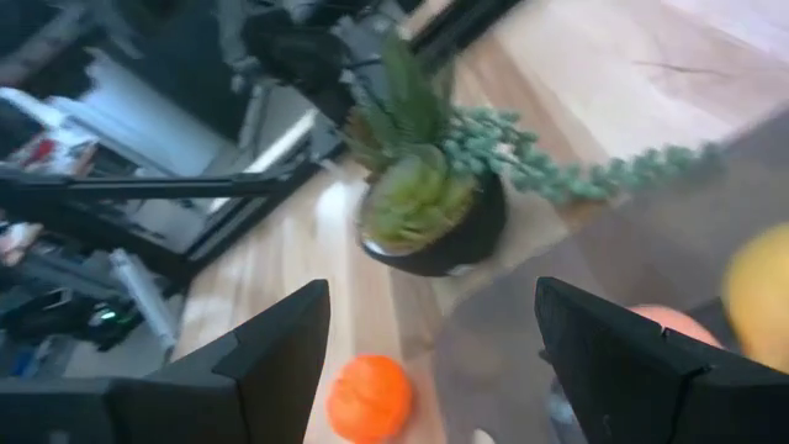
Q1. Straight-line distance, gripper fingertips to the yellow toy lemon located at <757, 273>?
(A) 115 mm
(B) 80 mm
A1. A

